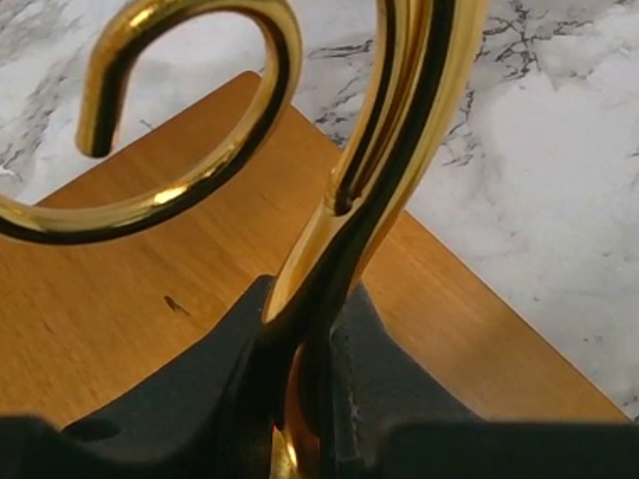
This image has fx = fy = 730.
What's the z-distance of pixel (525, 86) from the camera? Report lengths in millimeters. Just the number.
238
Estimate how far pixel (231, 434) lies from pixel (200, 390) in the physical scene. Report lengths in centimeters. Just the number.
0.8
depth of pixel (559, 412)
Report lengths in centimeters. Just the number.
16.2
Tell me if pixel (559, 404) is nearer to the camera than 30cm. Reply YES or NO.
YES
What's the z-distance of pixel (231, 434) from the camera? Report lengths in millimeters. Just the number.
82
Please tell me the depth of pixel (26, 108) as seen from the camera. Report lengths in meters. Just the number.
0.252
